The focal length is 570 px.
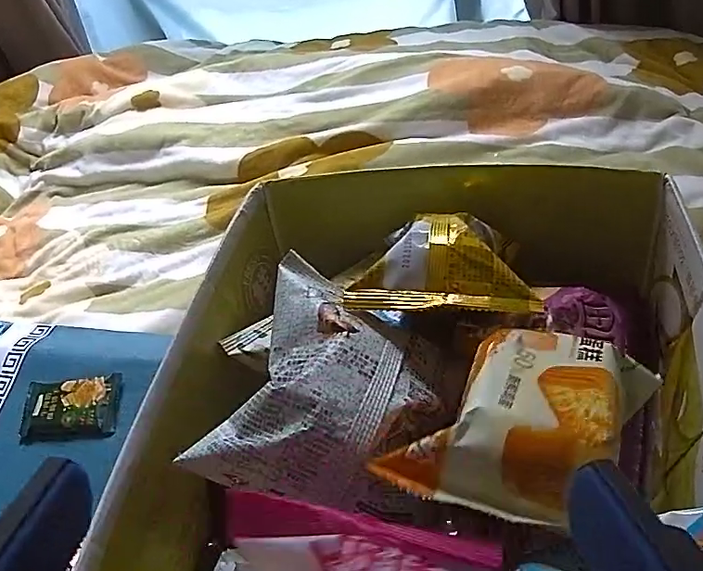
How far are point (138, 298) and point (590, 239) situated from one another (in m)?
0.59

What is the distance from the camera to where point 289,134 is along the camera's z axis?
904 millimetres

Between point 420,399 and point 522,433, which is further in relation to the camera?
point 420,399

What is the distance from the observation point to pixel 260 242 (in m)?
0.33

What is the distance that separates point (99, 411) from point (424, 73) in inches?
29.96

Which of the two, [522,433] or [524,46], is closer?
[522,433]

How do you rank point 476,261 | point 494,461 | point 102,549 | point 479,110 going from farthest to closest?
point 479,110
point 476,261
point 102,549
point 494,461

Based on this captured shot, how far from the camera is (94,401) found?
1.307ft

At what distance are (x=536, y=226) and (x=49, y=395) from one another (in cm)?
38.3

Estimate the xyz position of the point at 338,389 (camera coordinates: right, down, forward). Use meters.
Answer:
(-0.005, 0.040, 0.215)

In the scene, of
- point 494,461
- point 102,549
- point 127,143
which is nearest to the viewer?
point 494,461

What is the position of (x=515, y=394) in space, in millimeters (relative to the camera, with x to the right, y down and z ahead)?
(57, 37, 189)

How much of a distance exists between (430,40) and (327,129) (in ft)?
1.24

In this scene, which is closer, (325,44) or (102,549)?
(102,549)

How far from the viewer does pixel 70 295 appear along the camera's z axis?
0.77 m

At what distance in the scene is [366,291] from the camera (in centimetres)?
24.8

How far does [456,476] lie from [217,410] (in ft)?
0.47

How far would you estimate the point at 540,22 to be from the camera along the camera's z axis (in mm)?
1084

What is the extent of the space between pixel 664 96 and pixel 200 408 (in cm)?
86.4

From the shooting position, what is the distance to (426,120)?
0.86 metres

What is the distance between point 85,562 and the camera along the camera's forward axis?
19.1 cm

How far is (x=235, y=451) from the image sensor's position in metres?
0.21

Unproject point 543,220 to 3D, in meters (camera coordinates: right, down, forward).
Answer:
(0.109, -0.038, 0.311)
